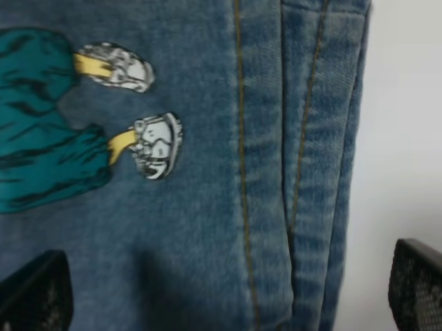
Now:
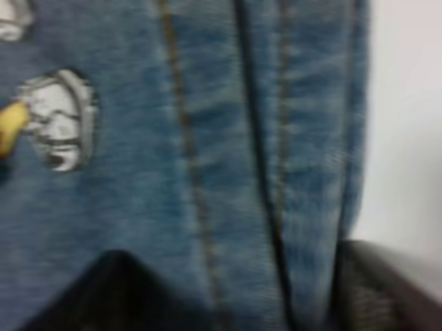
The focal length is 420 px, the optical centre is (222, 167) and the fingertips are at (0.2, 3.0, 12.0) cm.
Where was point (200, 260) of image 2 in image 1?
[241, 245]
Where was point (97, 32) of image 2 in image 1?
[193, 91]
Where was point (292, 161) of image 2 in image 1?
[305, 181]
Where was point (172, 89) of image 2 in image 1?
[238, 130]
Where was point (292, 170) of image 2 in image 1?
[304, 187]
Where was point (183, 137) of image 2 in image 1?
[240, 161]
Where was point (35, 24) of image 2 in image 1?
[155, 83]
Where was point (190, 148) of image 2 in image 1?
[244, 169]
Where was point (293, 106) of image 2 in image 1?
[310, 146]
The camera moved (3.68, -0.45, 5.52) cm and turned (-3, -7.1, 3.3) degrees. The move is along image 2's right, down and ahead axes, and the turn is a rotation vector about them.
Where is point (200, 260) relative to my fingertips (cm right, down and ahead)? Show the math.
Same point in image 1: (241, 245)
Lens distortion: small
Without the rotation = (241, 245) rotated by (3, 7.1, -3.3) degrees = (297, 221)
Parallax in x = 297 − 200 = 97 px
Pixels from centre = 297 − 222 = 75 px
Depth = (focal length × move right − pixels from centre × move ahead) / parallax = (420 × 3.68 − 75 × 5.52) / 97 = (1545.6 − 414) / 97 = 1131.6 / 97 = 11.7 cm
Right of the camera = (x − centre x) × depth / focal length = (200 − 222) × 11.7 / 420 = -0.6 cm
Down from the camera = (y − centre y) × depth / focal length = (260 − 167) × 11.7 / 420 = 2.6 cm
Offset = (right, down, depth) − fingertips = (-0.6, 2.6, 11.7) − (0.2, 3.0, 12.0) = (-0.8, -0.4, -0.3) cm
Between the fingers? yes
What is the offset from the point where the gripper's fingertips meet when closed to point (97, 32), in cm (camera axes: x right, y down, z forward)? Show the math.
Same point in image 1: (193, 91)
Lens distortion: small
Without the rotation = (193, 91) rotated by (3, 7.1, -3.3) degrees = (240, 68)
Parallax in x = 240 − 97 = 143 px
Pixels from centre = 240 − 222 = 18 px
Depth = (focal length × move right − pixels from centre × move ahead) / parallax = (420 × 3.68 − 18 × 5.52) / 143 = (1545.6 − 99.36) / 143 = 1446.24 / 143 = 10.1 cm
Right of the camera = (x − centre x) × depth / focal length = (97 − 222) × 10.1 / 420 = -3.0 cm
Down from the camera = (y − centre y) × depth / focal length = (32 − 167) × 10.1 / 420 = -3.2 cm
Offset = (right, down, depth) − fingertips = (-3.0, -3.2, 10.1) − (0.2, 3.0, 12.0) = (-3.2, -6.2, -1.9) cm
Between the fingers? no
